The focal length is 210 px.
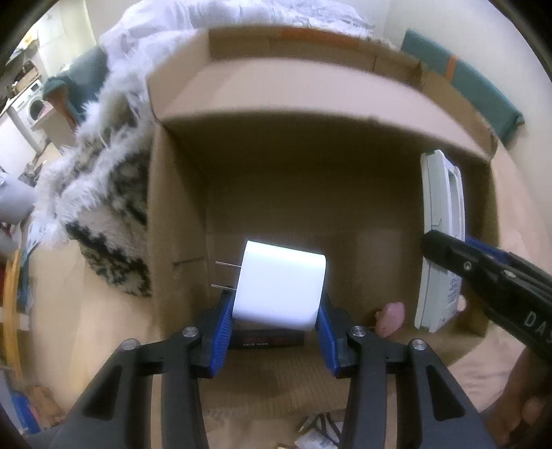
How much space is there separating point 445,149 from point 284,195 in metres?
0.151

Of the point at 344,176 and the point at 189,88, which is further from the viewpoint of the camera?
the point at 344,176

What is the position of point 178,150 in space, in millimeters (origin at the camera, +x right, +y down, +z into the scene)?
(-61, -54, 119)

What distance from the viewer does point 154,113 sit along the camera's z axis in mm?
90

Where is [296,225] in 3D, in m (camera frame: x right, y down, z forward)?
(0.021, -0.009, 0.199)

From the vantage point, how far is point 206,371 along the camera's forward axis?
61 millimetres

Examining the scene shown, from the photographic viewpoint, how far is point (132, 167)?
147mm

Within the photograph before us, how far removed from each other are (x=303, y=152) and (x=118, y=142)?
0.164m

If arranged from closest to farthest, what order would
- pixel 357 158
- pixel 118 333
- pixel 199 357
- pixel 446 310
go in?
pixel 199 357 < pixel 446 310 < pixel 357 158 < pixel 118 333

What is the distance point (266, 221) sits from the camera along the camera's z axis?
0.646 ft

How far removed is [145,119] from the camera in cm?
13.2

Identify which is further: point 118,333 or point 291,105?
point 118,333

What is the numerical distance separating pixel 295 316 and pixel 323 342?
18 millimetres

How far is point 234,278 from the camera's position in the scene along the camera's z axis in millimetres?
193

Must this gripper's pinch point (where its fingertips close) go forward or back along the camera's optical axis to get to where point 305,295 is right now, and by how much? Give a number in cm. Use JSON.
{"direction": "back", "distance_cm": 3.5}

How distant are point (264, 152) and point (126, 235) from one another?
0.453ft

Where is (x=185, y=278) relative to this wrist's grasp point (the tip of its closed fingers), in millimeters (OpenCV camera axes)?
(-59, -5, 2)

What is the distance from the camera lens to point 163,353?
0.065 metres

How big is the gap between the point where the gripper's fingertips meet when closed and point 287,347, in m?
0.095

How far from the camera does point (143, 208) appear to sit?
0.501ft

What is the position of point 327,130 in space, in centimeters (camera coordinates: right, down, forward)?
(3.2, -6.2, 11.4)

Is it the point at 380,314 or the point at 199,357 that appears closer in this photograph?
the point at 199,357

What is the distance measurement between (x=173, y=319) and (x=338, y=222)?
0.166 meters

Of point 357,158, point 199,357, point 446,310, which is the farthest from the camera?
point 357,158

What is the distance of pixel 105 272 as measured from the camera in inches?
7.33

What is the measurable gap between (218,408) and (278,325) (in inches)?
3.07

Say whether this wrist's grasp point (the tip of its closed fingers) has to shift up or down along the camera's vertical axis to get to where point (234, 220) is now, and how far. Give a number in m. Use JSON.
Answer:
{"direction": "up", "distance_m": 0.048}
